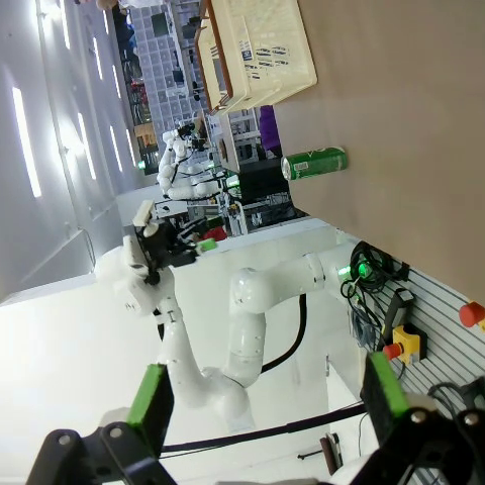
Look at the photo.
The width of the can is 2.1 in.
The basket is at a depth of 27.5 in.
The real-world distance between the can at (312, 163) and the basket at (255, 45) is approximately 11.3 in.
